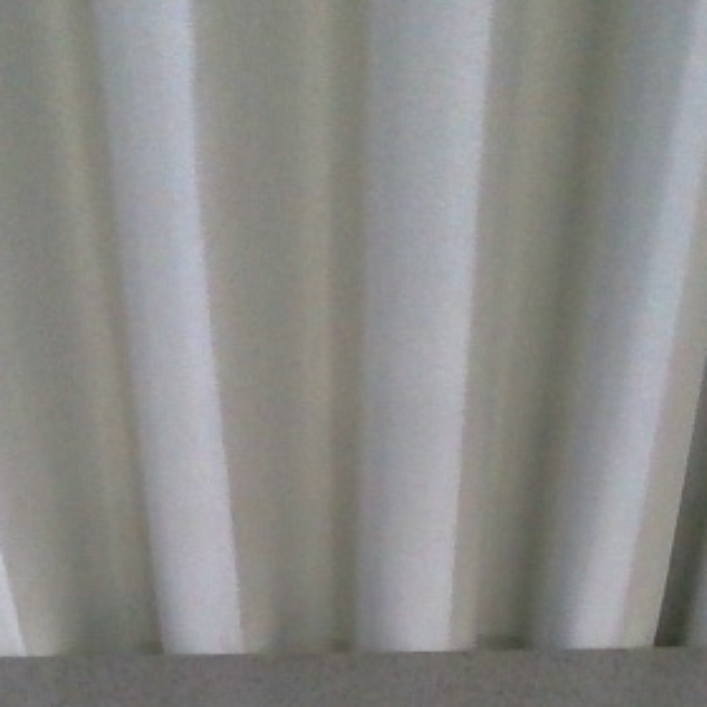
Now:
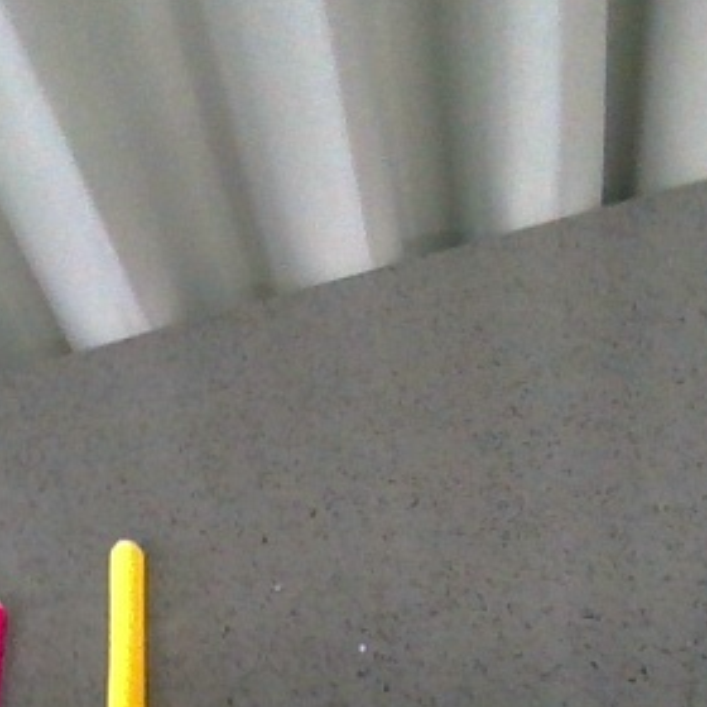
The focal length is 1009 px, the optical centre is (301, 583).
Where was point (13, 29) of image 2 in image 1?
[216, 396]
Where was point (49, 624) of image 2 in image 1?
out of view
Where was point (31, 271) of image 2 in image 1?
[154, 578]
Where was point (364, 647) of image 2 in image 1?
out of view
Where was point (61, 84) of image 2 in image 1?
[236, 444]
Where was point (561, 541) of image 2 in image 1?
out of view
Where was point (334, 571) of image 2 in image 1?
out of view
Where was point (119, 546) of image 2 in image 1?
out of view
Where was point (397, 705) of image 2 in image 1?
out of view
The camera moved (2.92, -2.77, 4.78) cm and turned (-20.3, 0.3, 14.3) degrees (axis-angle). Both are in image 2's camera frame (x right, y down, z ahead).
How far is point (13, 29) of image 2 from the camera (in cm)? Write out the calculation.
In image 1: (216, 396)
Lens distortion: too large to triangulate
Estimated depth ≈ 44.4 cm
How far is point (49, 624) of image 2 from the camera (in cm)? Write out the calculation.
In image 1: out of view, so can't triangulate
Estimated depth ≈ 45.2 cm
